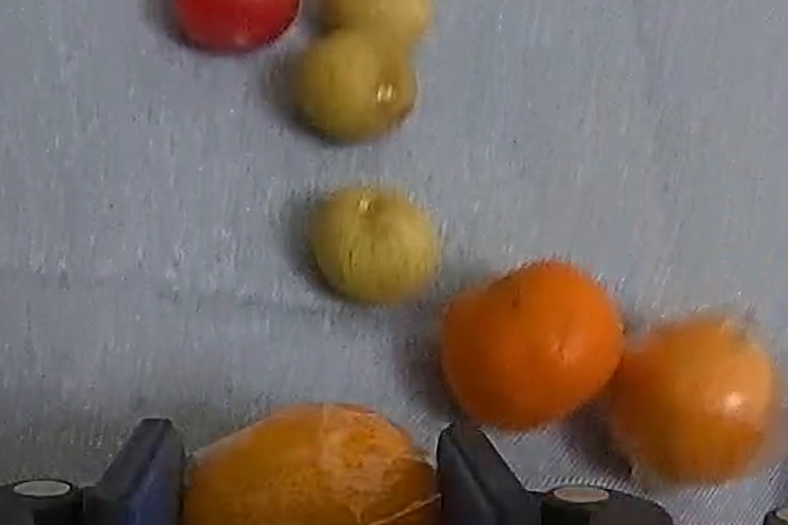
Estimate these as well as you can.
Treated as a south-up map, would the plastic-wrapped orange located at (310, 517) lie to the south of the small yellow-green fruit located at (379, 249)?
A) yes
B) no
B) no
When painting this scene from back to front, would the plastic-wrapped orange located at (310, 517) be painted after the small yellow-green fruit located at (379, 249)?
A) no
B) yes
B) yes
